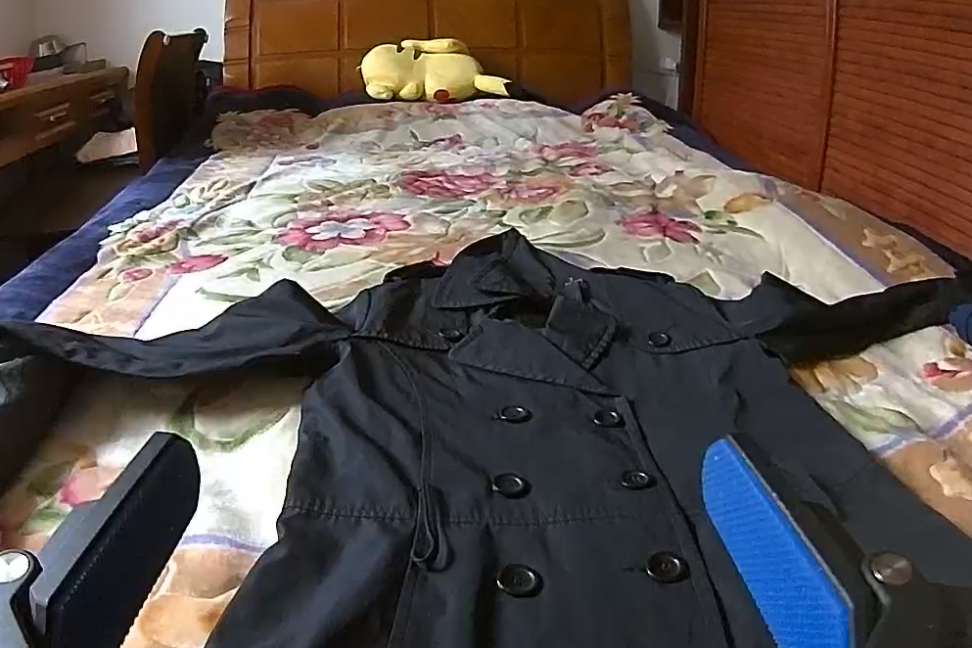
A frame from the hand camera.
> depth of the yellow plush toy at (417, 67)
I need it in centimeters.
Estimated at 181.0 cm.
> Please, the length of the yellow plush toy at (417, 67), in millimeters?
370 mm or so.
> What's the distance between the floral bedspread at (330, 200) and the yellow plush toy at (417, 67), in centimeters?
About 90.2 cm apart.
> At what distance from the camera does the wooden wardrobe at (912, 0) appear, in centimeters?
Roughly 81.5 cm from the viewpoint.
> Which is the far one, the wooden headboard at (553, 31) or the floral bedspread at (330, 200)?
It's the wooden headboard.
